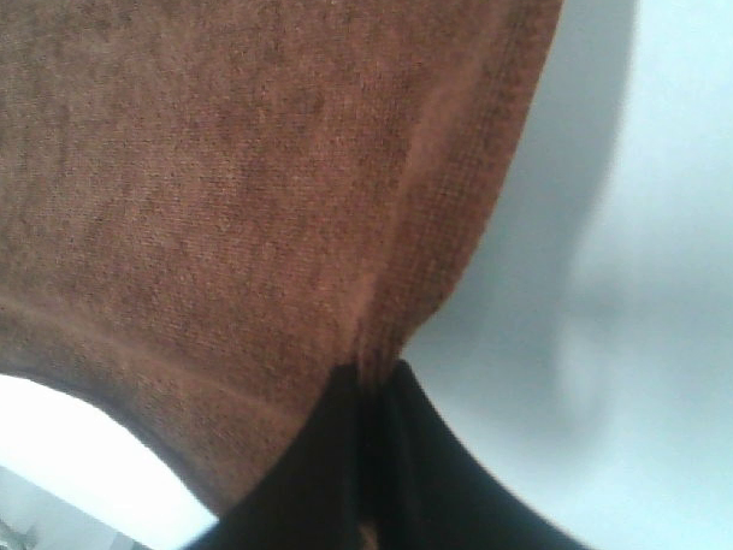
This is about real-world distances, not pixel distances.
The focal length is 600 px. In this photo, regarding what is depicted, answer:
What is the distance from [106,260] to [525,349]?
139 mm

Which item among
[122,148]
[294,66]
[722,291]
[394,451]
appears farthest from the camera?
[122,148]

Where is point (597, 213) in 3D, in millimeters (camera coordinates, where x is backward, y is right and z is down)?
(-140, 54, -14)

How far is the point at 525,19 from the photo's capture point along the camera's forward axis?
0.127m

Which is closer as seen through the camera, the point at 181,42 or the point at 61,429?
the point at 181,42

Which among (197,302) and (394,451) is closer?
(394,451)

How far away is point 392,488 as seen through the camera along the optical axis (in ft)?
0.288

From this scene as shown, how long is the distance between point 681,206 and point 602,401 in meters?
0.051

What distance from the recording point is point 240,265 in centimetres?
17.8

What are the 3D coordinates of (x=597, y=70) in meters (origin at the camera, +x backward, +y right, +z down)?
(-0.132, 0.051, -0.045)

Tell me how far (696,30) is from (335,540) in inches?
4.63

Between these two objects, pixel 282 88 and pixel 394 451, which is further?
pixel 282 88

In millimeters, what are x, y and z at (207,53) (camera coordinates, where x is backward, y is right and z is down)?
(-177, -47, -66)

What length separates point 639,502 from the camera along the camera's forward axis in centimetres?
15.3

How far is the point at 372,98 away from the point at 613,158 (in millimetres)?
60

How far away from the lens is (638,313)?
0.141m

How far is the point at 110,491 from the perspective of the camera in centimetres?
29.5

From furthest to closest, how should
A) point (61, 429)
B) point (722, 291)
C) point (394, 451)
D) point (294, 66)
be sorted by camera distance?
point (61, 429) > point (294, 66) > point (722, 291) > point (394, 451)

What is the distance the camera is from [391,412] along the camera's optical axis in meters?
0.097

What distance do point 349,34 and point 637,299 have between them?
0.316 ft

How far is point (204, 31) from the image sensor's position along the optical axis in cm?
17.6

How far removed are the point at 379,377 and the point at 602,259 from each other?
0.216 ft

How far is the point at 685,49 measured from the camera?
0.122 metres
